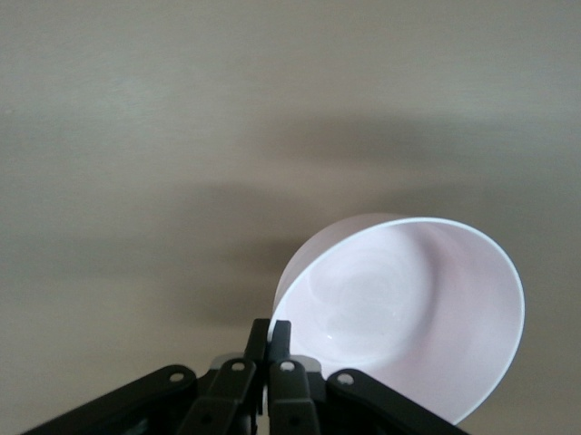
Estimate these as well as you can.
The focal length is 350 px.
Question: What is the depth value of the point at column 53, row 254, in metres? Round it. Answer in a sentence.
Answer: The depth of the point at column 53, row 254 is 0.27 m.

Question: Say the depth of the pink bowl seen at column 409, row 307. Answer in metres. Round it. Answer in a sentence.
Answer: The distance from the camera to the pink bowl seen at column 409, row 307 is 0.20 m.

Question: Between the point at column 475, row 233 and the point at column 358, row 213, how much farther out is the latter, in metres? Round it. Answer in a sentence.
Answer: The range offset of the point at column 358, row 213 beyond the point at column 475, row 233 is 0.12 m.

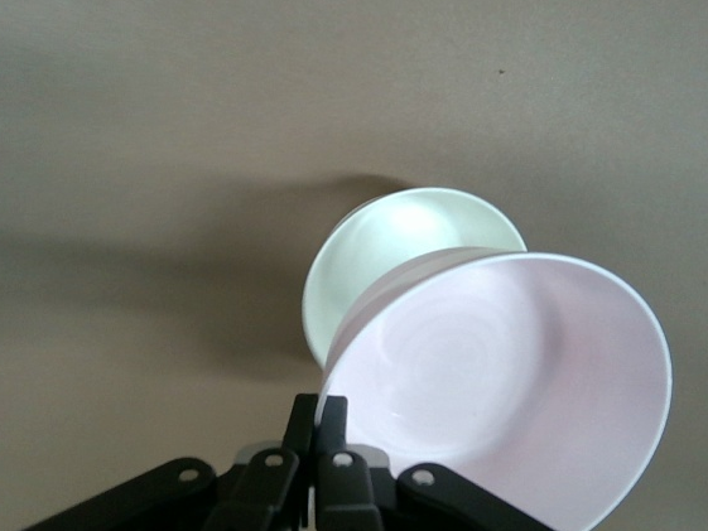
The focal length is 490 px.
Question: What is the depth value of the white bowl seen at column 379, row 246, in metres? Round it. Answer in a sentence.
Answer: The depth of the white bowl seen at column 379, row 246 is 0.26 m.

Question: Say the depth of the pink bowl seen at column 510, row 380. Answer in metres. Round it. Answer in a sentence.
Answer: The distance from the camera to the pink bowl seen at column 510, row 380 is 0.19 m.

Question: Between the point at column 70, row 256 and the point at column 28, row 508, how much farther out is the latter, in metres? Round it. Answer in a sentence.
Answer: The range offset of the point at column 28, row 508 beyond the point at column 70, row 256 is 0.05 m.

